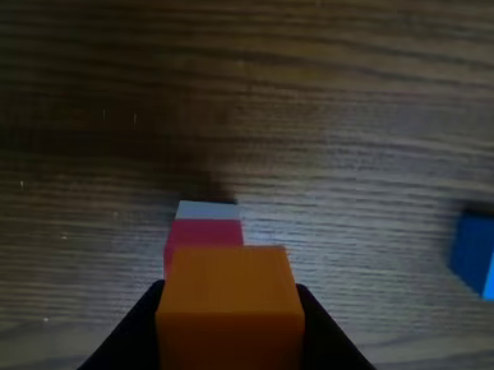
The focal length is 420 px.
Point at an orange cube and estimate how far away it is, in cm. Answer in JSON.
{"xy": [229, 310], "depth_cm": 7.9}
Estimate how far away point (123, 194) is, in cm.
18.1
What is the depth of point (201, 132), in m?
0.176
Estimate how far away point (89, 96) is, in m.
0.172
